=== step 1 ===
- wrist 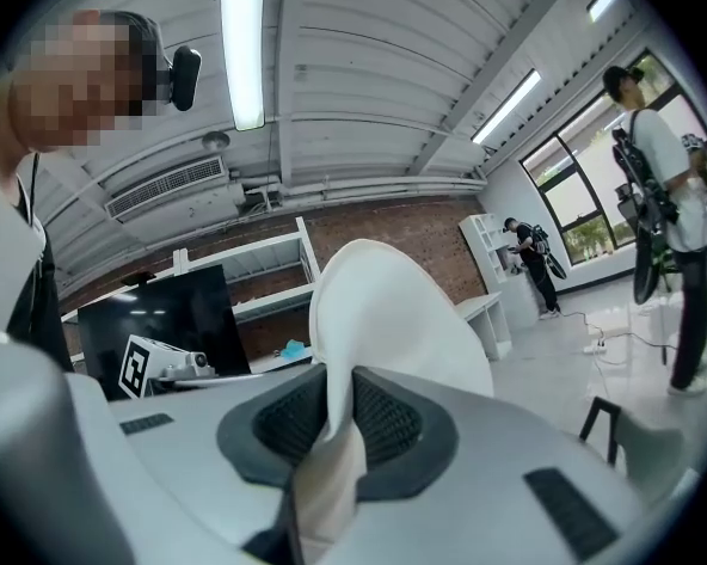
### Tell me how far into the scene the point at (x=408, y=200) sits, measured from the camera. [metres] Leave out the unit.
2.52

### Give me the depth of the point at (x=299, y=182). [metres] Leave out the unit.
1.89

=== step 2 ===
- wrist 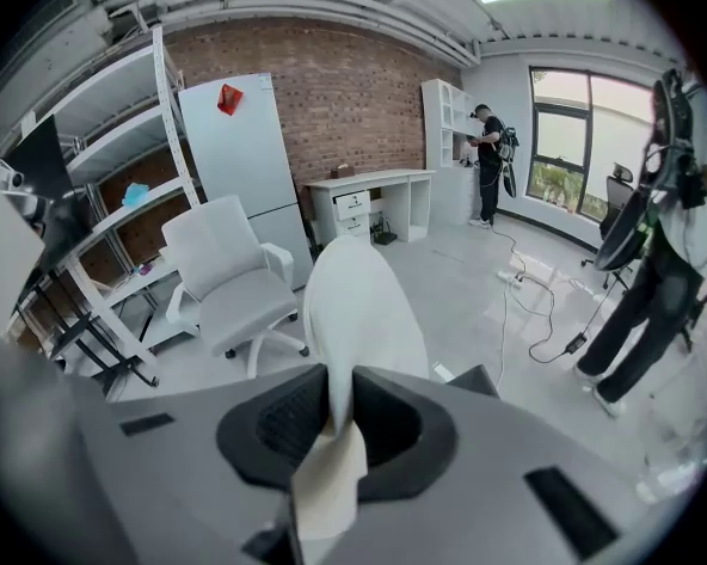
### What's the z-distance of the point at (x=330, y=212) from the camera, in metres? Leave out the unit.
1.35

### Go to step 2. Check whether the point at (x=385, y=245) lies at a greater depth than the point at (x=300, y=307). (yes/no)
yes

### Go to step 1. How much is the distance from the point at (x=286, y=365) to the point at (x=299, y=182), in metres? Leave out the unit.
1.92

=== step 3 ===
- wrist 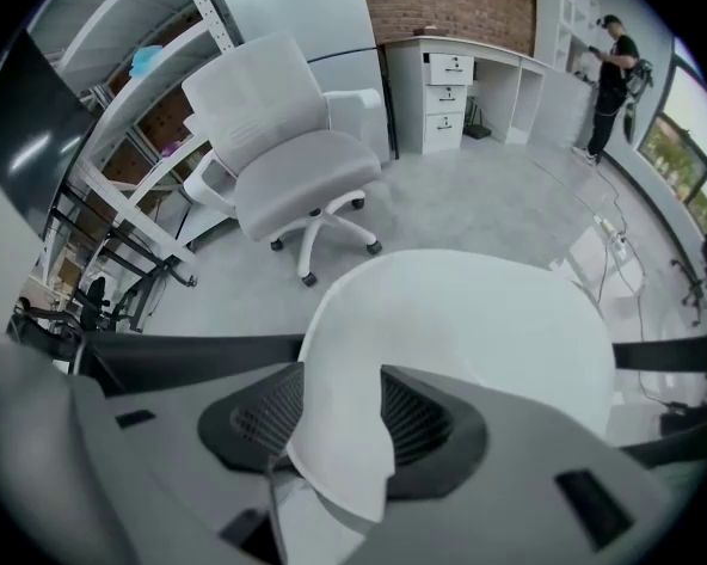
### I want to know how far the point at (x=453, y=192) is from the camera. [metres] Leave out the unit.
0.85

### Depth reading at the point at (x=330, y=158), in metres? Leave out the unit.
0.48

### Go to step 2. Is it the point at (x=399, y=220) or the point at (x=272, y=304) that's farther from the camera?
point at (x=399, y=220)

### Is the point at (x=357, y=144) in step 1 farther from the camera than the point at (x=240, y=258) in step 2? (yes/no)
yes

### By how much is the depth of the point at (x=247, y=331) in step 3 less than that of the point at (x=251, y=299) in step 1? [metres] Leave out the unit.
0.85

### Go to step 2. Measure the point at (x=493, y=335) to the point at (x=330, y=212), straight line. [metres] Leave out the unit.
1.41

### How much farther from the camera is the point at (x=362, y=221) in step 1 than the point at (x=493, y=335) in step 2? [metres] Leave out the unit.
1.30

